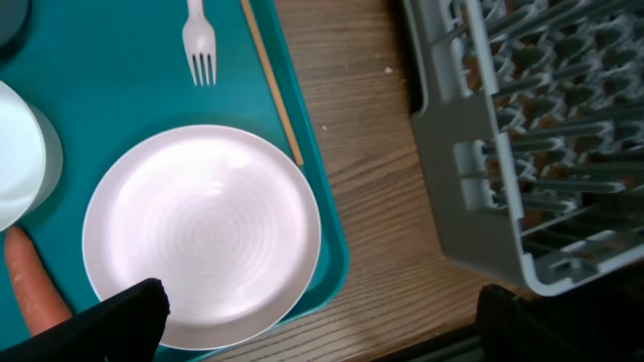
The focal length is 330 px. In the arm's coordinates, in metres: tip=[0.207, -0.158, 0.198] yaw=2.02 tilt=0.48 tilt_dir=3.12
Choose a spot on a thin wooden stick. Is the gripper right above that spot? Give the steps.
Thin wooden stick: at (249, 14)
Going straight down, the gripper lands at: (268, 212)
Error right in the image: about -0.018 m
Error up in the image: about 0.174 m
Image right, in the arm's axes = (cos(yaw), sin(yaw)) = (cos(2.02), sin(2.02)) = (-0.434, 0.901)
Image up, in the arm's axes = (-sin(yaw), cos(yaw)) = (-0.901, -0.434)
Move = error right * image right + error up * image up = -0.018 * (-0.434, 0.901) + 0.174 * (-0.901, -0.434) = (-0.149, -0.092) m
New position = tip + move = (0.207, -0.158) + (-0.149, -0.092) = (0.058, -0.250) m
Length of the move = sqrt((-0.149)^2 + (-0.092)^2) = 0.175 m
Lined up (within 0.02 m)? 0.175 >= 0.02, so no
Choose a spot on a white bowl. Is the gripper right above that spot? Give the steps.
White bowl: at (202, 216)
Going straight down, the gripper lands at: (268, 212)
Error right in the image: about -0.056 m
Error up in the image: about -0.003 m
Image right, in the arm's axes = (cos(yaw), sin(yaw)) = (cos(2.02), sin(2.02)) = (-0.434, 0.901)
Image up, in the arm's axes = (-sin(yaw), cos(yaw)) = (-0.901, -0.434)
Move = error right * image right + error up * image up = -0.056 * (-0.434, 0.901) + (-0.003) * (-0.901, -0.434) = (0.027, -0.049) m
New position = tip + move = (0.207, -0.158) + (0.027, -0.049) = (0.234, -0.207) m
Length of the move = sqrt(0.027^2 + (-0.049)^2) = 0.056 m
Lined up (within 0.02 m)? 0.056 >= 0.02, so no
